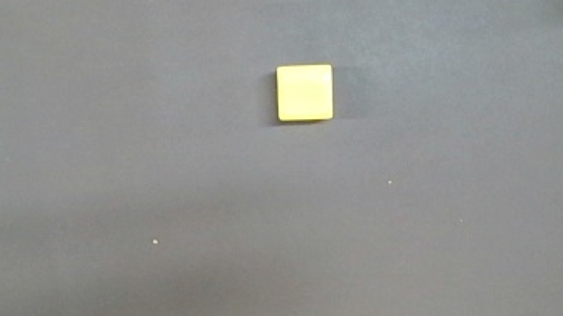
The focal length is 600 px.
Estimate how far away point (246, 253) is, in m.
0.614
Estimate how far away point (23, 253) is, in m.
0.621
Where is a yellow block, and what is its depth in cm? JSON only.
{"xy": [307, 82], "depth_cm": 55.1}
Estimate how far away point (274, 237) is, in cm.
61.1
